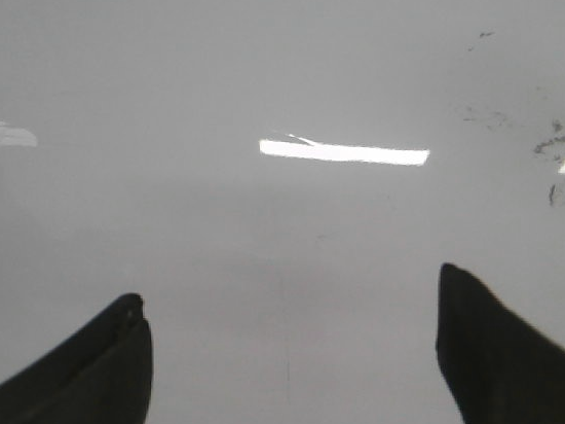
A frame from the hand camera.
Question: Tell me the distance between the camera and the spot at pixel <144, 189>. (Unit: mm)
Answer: 358 mm

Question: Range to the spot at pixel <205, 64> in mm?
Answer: 351 mm

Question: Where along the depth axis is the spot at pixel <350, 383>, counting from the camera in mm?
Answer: 359 mm

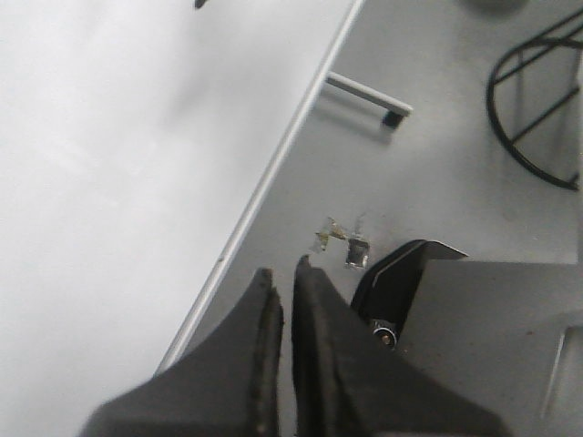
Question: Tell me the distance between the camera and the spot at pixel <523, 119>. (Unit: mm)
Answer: 1241 mm

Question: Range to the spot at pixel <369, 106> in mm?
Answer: 1247 mm

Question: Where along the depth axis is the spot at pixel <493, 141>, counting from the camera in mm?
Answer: 1224 mm

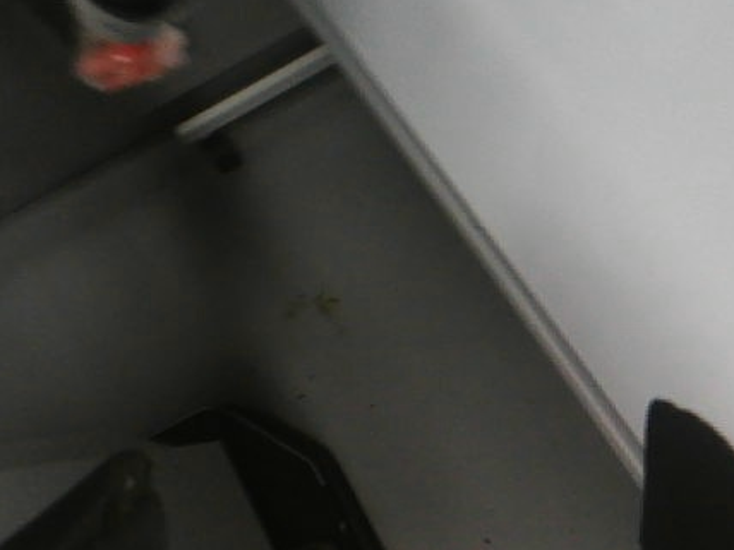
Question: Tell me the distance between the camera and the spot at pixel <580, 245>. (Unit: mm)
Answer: 434 mm

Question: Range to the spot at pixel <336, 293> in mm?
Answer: 1167 mm

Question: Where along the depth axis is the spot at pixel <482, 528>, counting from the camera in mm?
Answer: 1033 mm

